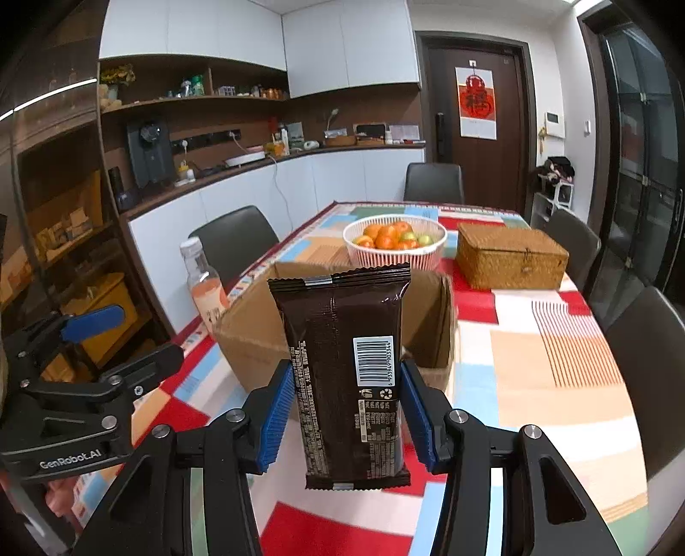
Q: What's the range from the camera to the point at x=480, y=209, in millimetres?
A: 1008 millimetres
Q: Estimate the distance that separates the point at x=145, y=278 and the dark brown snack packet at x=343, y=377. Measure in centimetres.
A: 110.0 centimetres
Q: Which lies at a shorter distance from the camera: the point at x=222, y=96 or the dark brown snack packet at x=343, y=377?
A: the dark brown snack packet at x=343, y=377
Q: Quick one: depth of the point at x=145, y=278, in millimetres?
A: 843 millimetres
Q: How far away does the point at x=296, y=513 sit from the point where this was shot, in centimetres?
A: 20.7 centimetres
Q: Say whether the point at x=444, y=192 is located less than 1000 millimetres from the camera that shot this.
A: no
